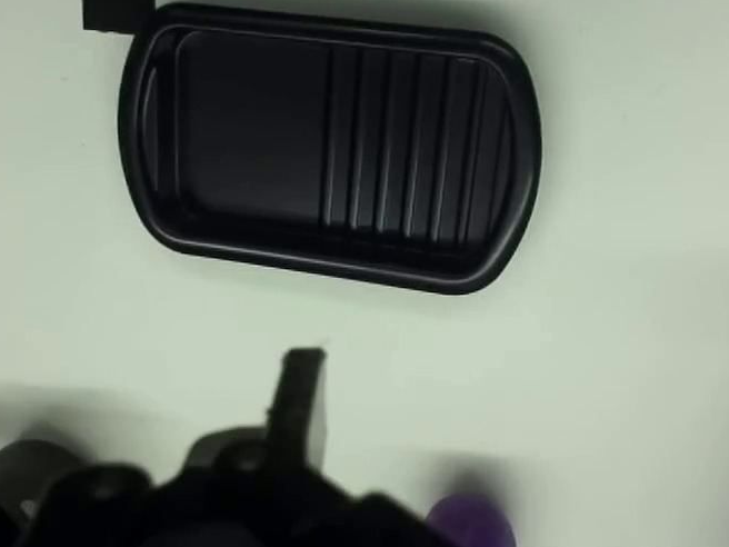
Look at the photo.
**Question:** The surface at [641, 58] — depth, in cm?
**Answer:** roughly 44.4 centimetres

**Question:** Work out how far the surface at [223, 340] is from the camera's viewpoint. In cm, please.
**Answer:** roughly 56.6 centimetres

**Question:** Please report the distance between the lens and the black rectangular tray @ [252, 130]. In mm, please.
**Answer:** roughly 508 millimetres

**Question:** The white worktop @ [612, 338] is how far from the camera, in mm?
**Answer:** roughly 498 millimetres

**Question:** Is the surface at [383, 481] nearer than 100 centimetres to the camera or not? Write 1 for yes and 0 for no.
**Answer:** 1

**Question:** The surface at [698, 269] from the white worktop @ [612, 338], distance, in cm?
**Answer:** roughly 6.5 centimetres

